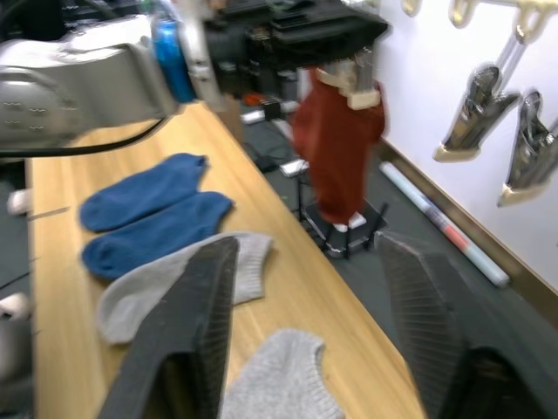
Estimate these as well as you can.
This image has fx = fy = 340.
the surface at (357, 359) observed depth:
290 millimeters
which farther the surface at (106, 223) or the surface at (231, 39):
the surface at (106, 223)
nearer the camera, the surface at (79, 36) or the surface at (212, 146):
the surface at (79, 36)
